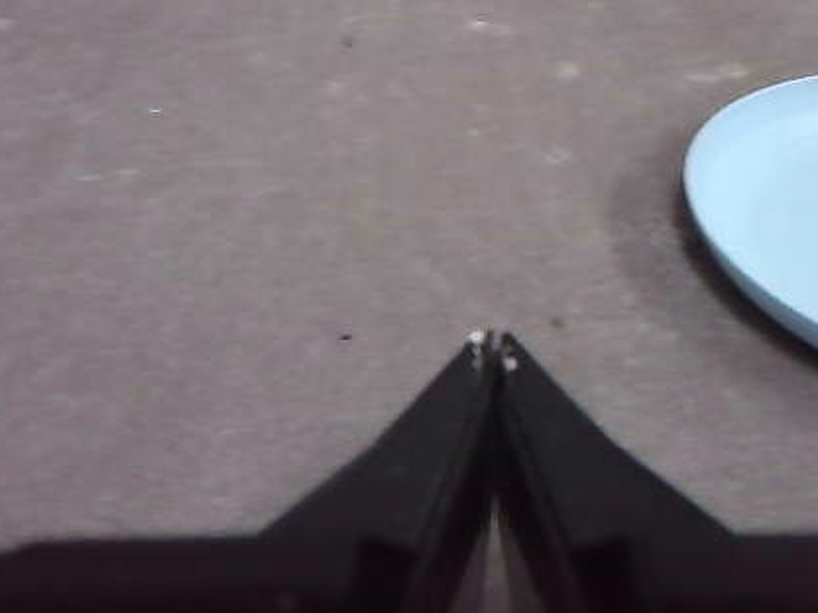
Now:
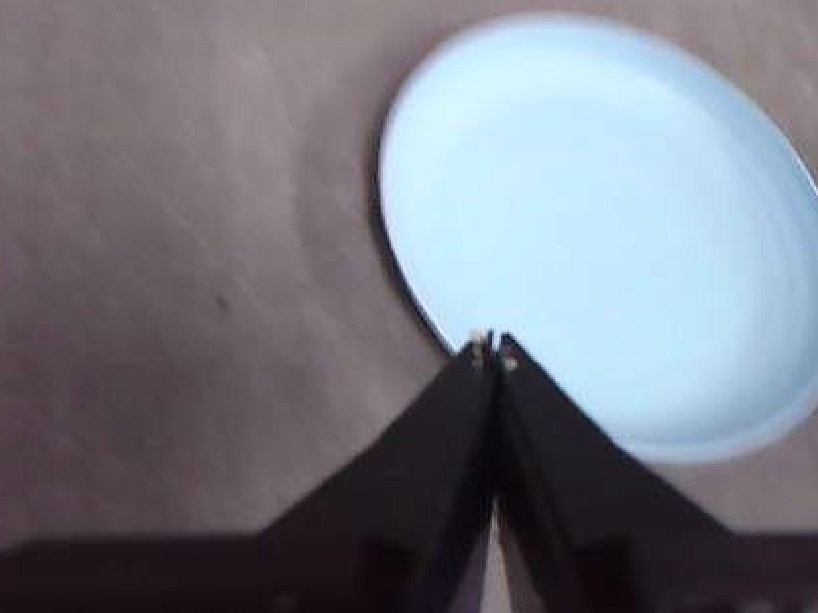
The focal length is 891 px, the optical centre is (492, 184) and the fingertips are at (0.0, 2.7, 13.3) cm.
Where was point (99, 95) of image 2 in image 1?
[433, 190]
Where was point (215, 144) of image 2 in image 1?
[532, 213]
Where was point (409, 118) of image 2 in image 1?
[703, 169]
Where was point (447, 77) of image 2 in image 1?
[736, 129]
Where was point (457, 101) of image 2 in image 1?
[752, 151]
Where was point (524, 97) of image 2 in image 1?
out of view
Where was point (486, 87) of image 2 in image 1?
[779, 140]
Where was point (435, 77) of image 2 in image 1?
[718, 131]
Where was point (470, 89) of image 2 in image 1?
[763, 141]
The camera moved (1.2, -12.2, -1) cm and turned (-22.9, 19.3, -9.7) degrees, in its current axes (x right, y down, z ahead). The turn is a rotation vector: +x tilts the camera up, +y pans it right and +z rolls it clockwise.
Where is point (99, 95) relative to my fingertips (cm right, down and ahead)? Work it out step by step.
Same point in image 1: (433, 190)
Lens distortion: small
Corrected for the turn = (433, 190) rotated by (22.9, -19.3, 9.7) degrees = (123, -246)
Parallax in y = -246 - 95 = -341 px
Pixels from centre = -246 - 184 = -430 px
Depth = (focal length · move down - pixels from centre · move ahead) / parallax = (891 · (-12.2) - (-430) · (-1)) / (-341) = (-10870.2 - 430) / (-341) = -11300.2 / (-341) = 33.1 cm
Right of the camera = (x - centre x) · depth / focal length = (99 - 492) · 33.1 / 891 = -14.6 cm
Down from the camera = (y - centre y) · depth / focal length = (95 - 184) · 33.1 / 891 = -3.3 cm
From the fingertips = (right, down, depth) - fingertips = (-14.6, -3.3, 33.1) - (0.0, 2.7, 13.3) = (-14.6, -6.0, 19.8) cm
Between the fingers? no
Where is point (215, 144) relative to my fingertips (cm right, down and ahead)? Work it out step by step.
Same point in image 1: (532, 213)
Lens distortion: small
Corrected for the turn = (532, 213) rotated by (22.9, -19.3, 9.7) degrees = (240, -189)
Parallax in y = -189 - 144 = -333 px
Pixels from centre = -189 - 184 = -373 px
Depth = (focal length · move down - pixels from centre · move ahead) / parallax = (891 · (-12.2) - (-373) · (-1)) / (-333) = (-10870.2 - 373) / (-333) = -11243.2 / (-333) = 33.8 cm
Right of the camera = (x - centre x) · depth / focal length = (215 - 492) · 33.8 / 891 = -10.5 cm
Down from the camera = (y - centre y) · depth / focal length = (144 - 184) · 33.8 / 891 = -1.5 cm
From the fingertips = (right, down, depth) - fingertips = (-10.5, -1.5, 33.8) - (0.0, 2.7, 13.3) = (-10.5, -4.2, 20.5) cm
Between the fingers? no
